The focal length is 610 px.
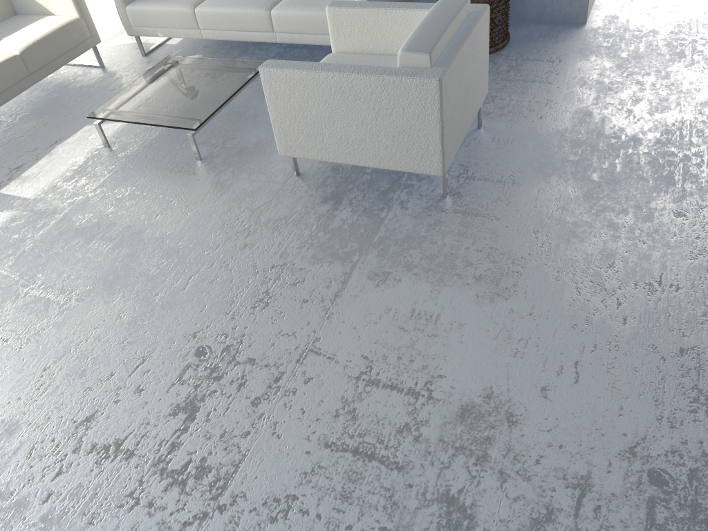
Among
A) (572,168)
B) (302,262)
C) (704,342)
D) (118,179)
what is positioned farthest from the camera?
(118,179)

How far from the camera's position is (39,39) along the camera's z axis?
3853 millimetres

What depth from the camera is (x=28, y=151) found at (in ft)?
11.7

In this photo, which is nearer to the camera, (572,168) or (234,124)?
(572,168)

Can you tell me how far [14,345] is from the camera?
2.38 m

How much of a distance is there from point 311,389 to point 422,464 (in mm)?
456

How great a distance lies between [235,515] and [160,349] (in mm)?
755

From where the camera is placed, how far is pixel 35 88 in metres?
4.23

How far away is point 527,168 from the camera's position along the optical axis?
2.80m

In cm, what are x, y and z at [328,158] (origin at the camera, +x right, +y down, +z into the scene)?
(-11, -48, 275)

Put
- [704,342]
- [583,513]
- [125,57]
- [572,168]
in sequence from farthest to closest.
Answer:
[125,57], [572,168], [704,342], [583,513]

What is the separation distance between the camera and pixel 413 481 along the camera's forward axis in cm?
176

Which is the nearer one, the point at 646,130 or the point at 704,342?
the point at 704,342

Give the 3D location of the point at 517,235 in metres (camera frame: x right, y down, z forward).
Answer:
(0.66, -0.12, 2.48)

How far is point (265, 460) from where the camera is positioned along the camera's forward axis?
6.13ft

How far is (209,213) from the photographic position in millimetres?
2859

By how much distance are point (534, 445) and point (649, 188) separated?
137 cm

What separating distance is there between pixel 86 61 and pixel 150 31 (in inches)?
24.3

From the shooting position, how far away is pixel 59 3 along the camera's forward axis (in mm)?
4099

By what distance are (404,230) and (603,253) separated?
78 centimetres

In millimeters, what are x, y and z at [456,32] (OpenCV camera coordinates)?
(432, -981, 2577)

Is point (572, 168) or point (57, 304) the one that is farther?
point (572, 168)

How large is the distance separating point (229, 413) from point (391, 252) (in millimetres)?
916
